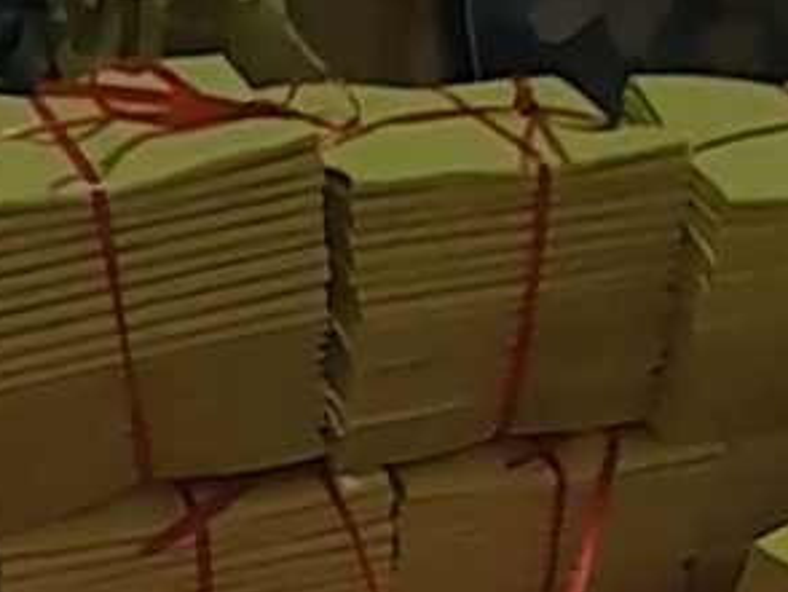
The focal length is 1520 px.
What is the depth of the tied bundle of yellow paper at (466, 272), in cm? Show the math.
Endpoints: (327, 252), (680, 252)
Actual span ≈ 15.7 cm
Apparent span = 680 - 327 = 353 px
Depth = focal length * actual span / apparent span = 1520 * 15.7 / 353 = 67.6 cm
